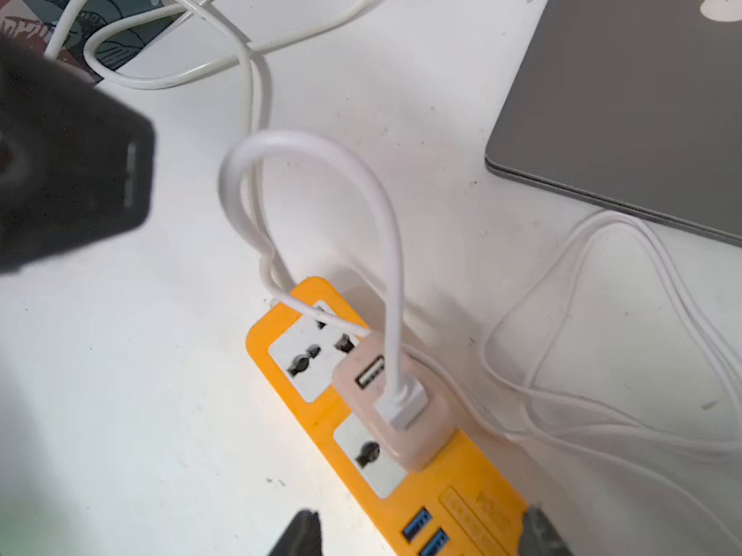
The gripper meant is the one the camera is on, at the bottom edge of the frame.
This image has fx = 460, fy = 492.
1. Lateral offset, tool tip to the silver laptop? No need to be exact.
17 centimeters to the right
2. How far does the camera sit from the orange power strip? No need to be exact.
around 18 centimeters
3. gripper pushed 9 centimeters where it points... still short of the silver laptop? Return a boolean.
true
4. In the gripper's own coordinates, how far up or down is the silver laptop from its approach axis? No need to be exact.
5 centimeters up
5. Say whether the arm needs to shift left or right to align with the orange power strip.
right
